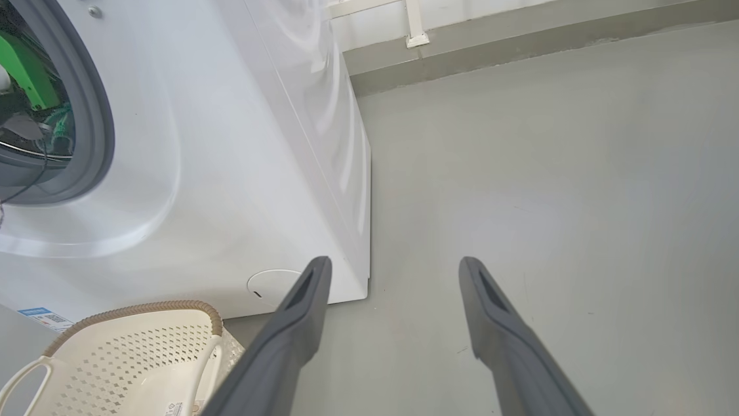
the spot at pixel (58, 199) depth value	13.8 inches
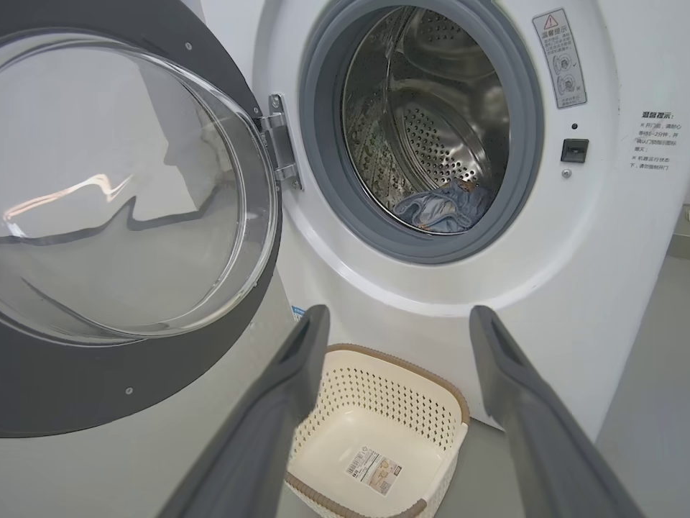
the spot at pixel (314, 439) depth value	22.9 inches
